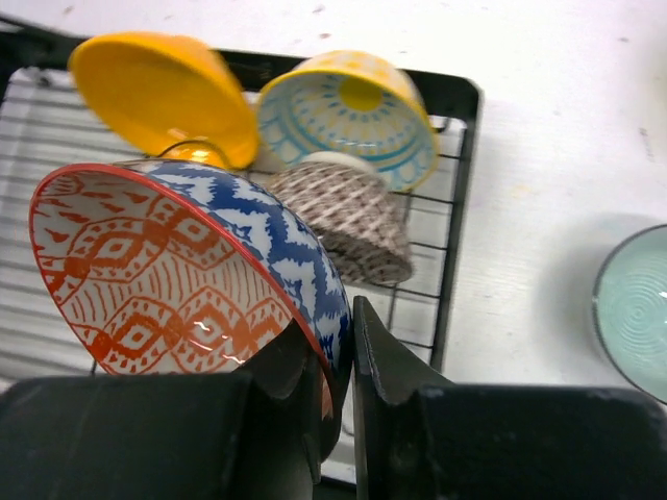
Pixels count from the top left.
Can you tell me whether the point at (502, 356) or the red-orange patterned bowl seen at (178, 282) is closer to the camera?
the red-orange patterned bowl seen at (178, 282)
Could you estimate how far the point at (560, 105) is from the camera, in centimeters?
32.5 cm
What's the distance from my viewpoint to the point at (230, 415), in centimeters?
3.6 cm
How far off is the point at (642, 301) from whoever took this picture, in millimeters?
296 mm
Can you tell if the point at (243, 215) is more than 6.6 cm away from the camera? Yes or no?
yes
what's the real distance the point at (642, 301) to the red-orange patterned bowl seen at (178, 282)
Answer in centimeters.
31.5 cm
